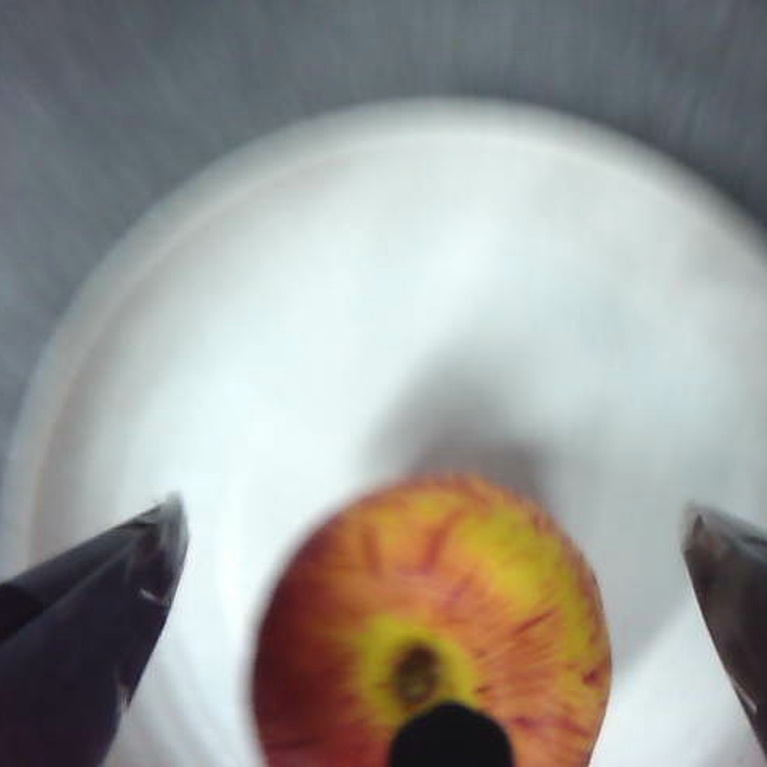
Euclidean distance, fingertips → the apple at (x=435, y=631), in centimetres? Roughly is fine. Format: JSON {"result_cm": 2}
